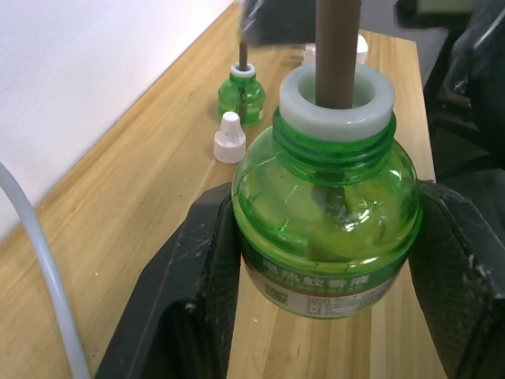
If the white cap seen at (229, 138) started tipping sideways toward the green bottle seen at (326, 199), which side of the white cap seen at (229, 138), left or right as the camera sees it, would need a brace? Right.
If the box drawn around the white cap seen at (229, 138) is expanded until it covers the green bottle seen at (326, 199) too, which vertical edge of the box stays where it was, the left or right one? Left.
